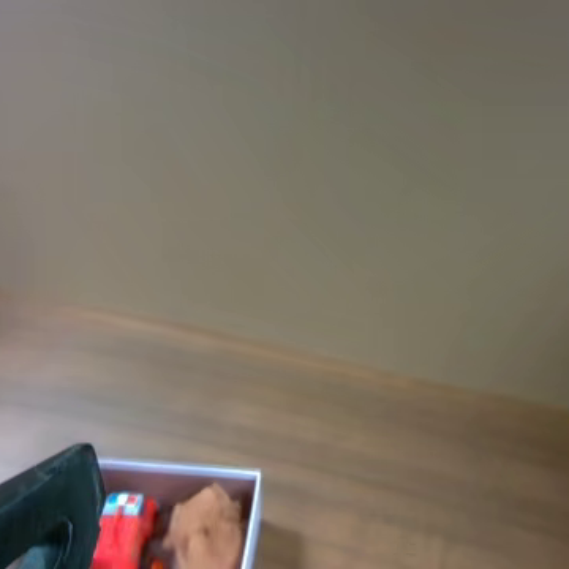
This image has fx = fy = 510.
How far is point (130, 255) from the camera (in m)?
0.869
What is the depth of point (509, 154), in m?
0.644
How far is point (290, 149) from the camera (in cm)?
70.2
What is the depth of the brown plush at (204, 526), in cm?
52.4
